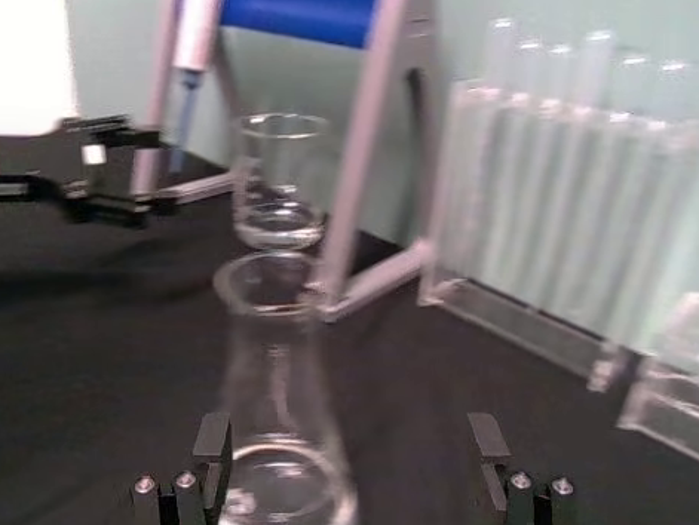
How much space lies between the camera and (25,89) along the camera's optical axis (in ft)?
3.270

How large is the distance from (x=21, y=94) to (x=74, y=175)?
0.767m

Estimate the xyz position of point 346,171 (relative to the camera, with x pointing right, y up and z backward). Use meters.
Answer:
(-0.003, 0.069, -0.438)

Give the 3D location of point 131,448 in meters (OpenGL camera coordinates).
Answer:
(-0.125, -0.107, -0.332)

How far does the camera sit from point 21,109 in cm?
100.4

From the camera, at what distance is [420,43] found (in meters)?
0.425

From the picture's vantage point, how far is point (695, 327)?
0.412 meters

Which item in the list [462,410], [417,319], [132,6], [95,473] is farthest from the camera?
[132,6]

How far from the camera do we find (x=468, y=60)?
1.604 feet

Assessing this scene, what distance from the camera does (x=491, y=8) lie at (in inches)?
18.12

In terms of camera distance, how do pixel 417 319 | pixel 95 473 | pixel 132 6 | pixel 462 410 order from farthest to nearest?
pixel 132 6 → pixel 417 319 → pixel 462 410 → pixel 95 473

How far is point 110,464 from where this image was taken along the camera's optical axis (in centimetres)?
32.1

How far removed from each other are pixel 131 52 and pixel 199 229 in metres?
0.431

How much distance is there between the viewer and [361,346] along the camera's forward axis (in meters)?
0.443

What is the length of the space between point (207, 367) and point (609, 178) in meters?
0.321

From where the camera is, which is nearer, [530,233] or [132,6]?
[530,233]

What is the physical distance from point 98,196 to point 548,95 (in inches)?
12.23

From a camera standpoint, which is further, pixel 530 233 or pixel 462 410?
pixel 530 233

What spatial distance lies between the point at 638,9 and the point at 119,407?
0.426 m

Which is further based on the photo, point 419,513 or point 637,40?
point 637,40

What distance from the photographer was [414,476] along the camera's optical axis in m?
0.337

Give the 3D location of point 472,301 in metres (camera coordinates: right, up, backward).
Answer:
(0.103, -0.033, -0.500)

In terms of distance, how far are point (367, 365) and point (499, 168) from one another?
201 millimetres
